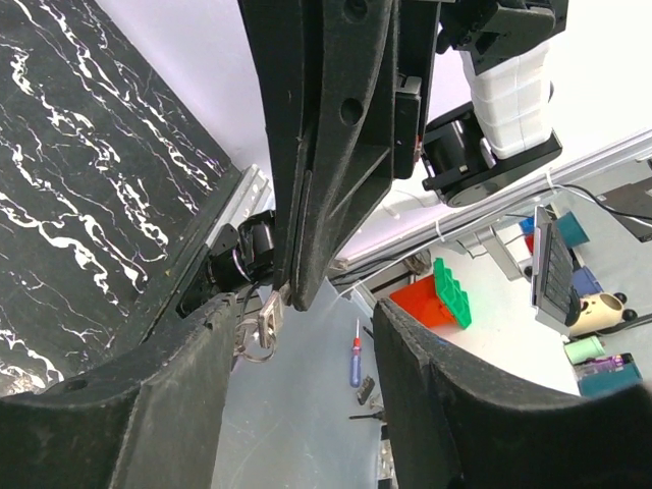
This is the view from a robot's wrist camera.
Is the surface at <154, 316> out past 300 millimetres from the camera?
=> Yep.
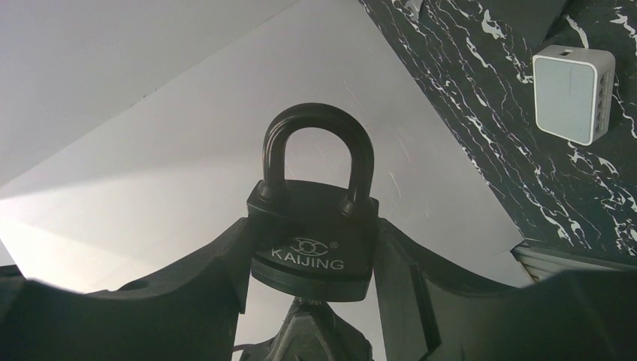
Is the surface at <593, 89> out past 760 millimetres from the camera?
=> Nope.
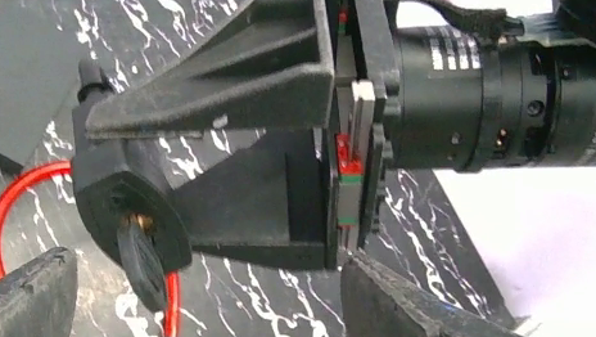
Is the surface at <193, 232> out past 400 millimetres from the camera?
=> Nope.
